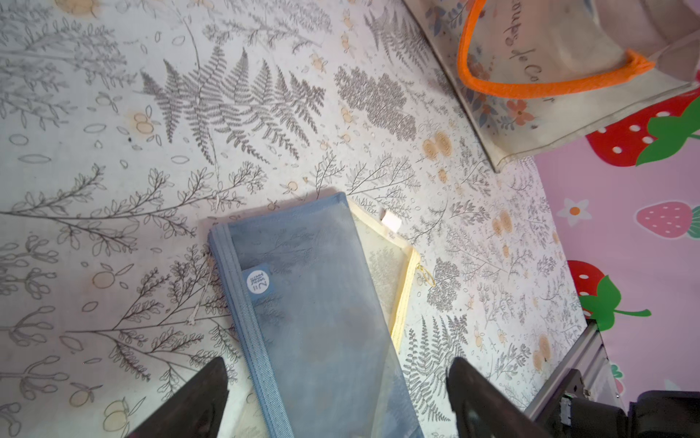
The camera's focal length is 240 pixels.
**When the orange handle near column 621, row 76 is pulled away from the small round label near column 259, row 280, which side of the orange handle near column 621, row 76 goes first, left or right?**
Right.

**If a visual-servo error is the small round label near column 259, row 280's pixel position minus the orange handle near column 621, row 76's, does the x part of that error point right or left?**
Left.

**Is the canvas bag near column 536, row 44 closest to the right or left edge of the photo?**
Right.

